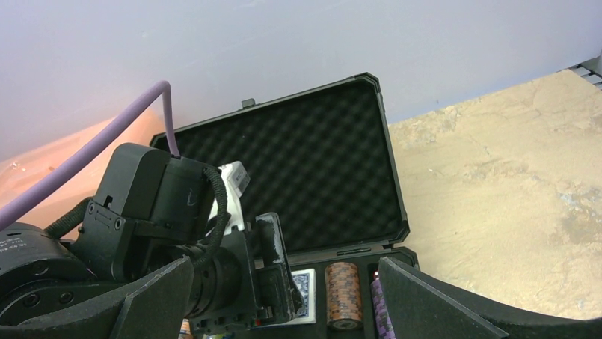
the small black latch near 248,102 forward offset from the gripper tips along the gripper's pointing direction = 308 mm.
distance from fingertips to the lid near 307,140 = 303 mm.
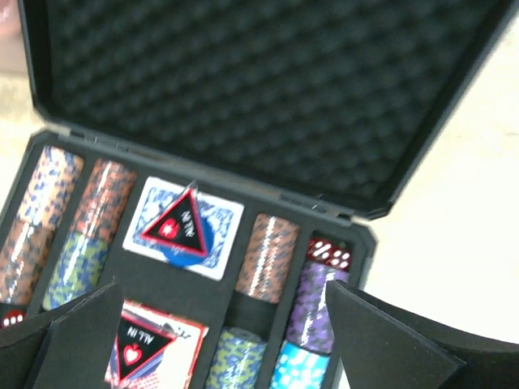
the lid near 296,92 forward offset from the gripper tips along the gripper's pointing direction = 180 mm.
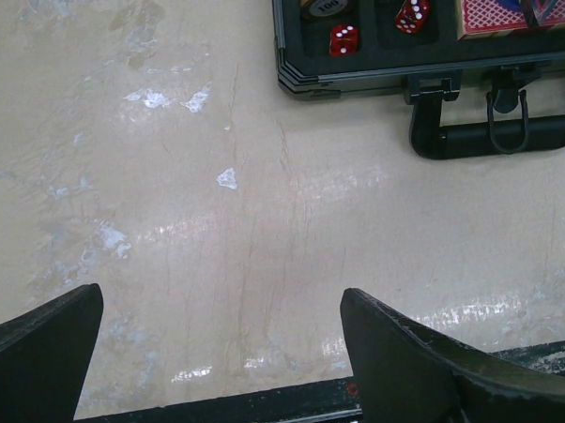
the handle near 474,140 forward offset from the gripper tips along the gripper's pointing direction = 170 mm.
